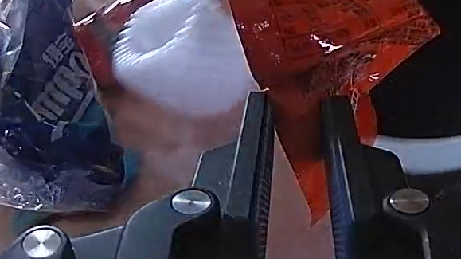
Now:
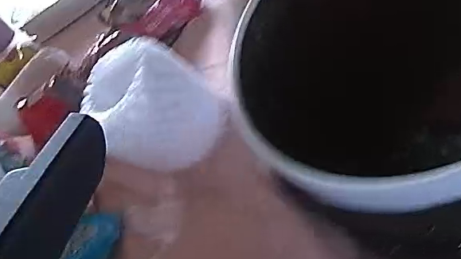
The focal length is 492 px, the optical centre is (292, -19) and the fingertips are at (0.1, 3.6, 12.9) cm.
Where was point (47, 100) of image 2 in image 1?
[81, 35]
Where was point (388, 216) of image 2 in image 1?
[399, 177]
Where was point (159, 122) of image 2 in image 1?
[195, 71]
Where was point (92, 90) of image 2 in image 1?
[131, 33]
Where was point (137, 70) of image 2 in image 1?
[188, 17]
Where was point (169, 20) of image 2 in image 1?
out of view
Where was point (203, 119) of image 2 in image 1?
[237, 74]
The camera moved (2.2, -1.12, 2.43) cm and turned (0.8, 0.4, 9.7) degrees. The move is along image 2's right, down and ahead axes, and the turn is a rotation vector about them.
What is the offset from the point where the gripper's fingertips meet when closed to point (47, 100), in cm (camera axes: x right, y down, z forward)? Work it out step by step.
Match in image 1: (81, 35)
Lens distortion: too large to triangulate
Depth ≈ 27.7 cm
Right of the camera ≈ -15.5 cm
Down from the camera ≈ 7.5 cm
Offset = (right, down, depth) - fingertips = (-15.5, 7.5, 27.7) - (0.1, 3.6, 12.9) = (-15.6, 3.9, 14.8) cm
Between the fingers? no
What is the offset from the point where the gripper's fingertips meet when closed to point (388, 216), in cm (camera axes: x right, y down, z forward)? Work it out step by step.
Match in image 1: (399, 177)
Lens distortion: too large to triangulate
Depth ≈ 16.1 cm
Right of the camera ≈ 3.5 cm
Down from the camera ≈ 8.5 cm
Offset = (right, down, depth) - fingertips = (3.5, 8.5, 16.1) - (0.1, 3.6, 12.9) = (3.4, 4.9, 3.2) cm
Between the fingers? no
